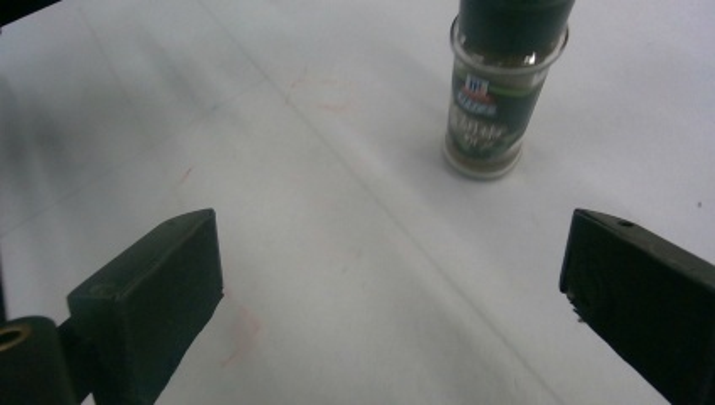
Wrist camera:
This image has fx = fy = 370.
Seen from the camera, the spot at (265, 80) lies further off than the spot at (221, 237) by about 5.7 cm.
As the crow flies, the spot at (314, 39) to the spot at (221, 237) is 16.3 cm.
The spot at (555, 118) lies at roughly 20.7 cm from the camera.
The spot at (704, 120) lies at a distance from the spot at (555, 118) of about 7.2 cm.
Comparing how far the spot at (704, 120) and the spot at (314, 39) are from the camera, the farther is the spot at (314, 39).
Measured in 3D, the distance from the spot at (265, 80) to the spot at (88, 56) is 16.9 cm.
